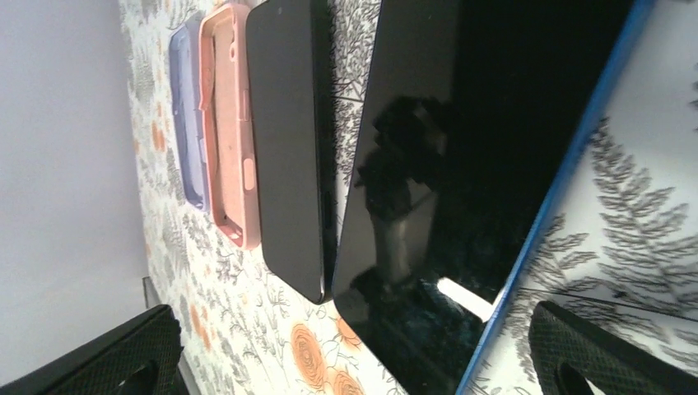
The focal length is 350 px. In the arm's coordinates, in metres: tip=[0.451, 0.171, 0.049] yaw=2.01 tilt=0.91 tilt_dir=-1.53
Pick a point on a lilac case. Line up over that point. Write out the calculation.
Lilac case: pixel (185, 37)
Going straight down, the gripper lands at: (434, 295)
Gap right in the picture ≈ -0.269 m
Gap up in the picture ≈ 0.149 m
Picture right, in the arm's axes = (cos(yaw), sin(yaw)) = (cos(2.01), sin(2.01)) = (-0.425, 0.905)
Picture up, in the arm's axes = (-sin(yaw), cos(yaw)) = (-0.905, -0.425)
Move = gap right × picture right + gap up × picture up = -0.269 × (-0.425, 0.905) + 0.149 × (-0.905, -0.425) = (-0.021, -0.307) m
New position = tip + move = (0.451, 0.171) + (-0.021, -0.307) = (0.430, -0.136) m
Distance to move = √((-0.021)² + (-0.307)²) = 0.308 m
Lined up already (within 0.02 m)? 0.308 ≥ 0.02, so no
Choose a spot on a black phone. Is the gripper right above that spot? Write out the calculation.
Black phone: pixel (289, 39)
Going straight down, the gripper lands at: (434, 295)
Gap right in the picture ≈ -0.076 m
Gap up in the picture ≈ 0.097 m
Picture right, in the arm's axes = (cos(yaw), sin(yaw)) = (cos(2.01), sin(2.01)) = (-0.425, 0.905)
Picture up, in the arm's axes = (-sin(yaw), cos(yaw)) = (-0.905, -0.425)
Move = gap right × picture right + gap up × picture up = -0.076 × (-0.425, 0.905) + 0.097 × (-0.905, -0.425) = (-0.055, -0.110) m
New position = tip + move = (0.451, 0.171) + (-0.055, -0.110) = (0.396, 0.061) m
Distance to move = √((-0.055)² + (-0.110)²) = 0.123 m
Lined up (within 0.02 m)? 0.123 ≥ 0.02, so no
